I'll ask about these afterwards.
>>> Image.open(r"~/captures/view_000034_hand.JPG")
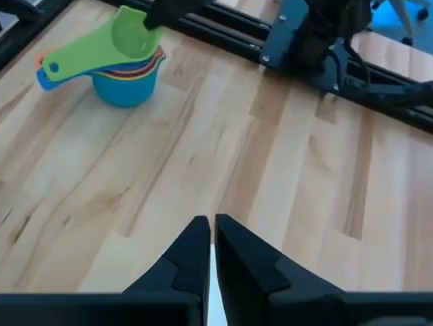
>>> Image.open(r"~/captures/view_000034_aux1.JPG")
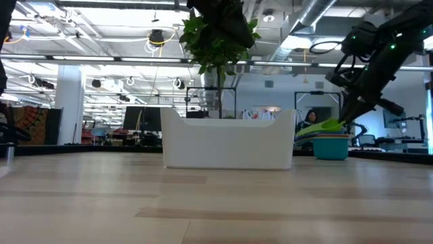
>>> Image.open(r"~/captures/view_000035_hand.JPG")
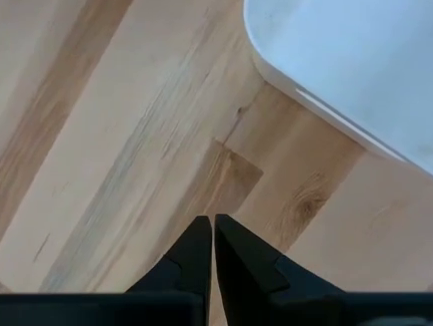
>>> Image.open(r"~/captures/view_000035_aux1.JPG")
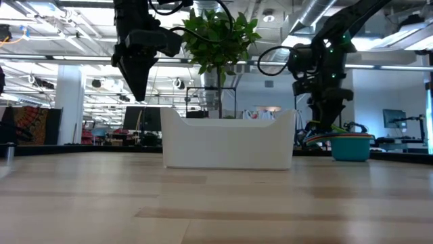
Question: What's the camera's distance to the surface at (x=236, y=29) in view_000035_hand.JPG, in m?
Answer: 0.205

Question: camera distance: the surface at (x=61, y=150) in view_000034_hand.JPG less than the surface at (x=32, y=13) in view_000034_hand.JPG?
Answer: Yes.

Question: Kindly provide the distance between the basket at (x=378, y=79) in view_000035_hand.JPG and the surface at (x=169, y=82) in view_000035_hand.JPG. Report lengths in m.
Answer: 0.128

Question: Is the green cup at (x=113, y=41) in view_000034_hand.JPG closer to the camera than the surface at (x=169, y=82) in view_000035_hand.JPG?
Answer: No.

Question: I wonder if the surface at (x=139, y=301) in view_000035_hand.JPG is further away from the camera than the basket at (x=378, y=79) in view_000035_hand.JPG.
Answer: No.

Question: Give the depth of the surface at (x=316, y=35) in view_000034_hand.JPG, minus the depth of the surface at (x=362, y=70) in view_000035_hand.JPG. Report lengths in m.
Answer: 0.253

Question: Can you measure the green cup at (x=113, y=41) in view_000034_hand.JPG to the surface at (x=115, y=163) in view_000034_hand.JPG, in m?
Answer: 0.134

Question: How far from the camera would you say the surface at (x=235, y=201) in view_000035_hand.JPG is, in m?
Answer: 0.218

